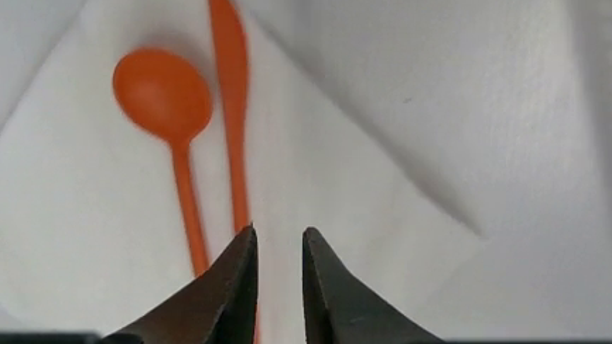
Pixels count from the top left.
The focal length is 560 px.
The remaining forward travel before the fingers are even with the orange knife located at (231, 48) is 0.104 meters.
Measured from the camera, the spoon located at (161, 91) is 0.241 meters away.
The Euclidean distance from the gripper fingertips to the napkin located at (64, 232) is 0.179 meters.
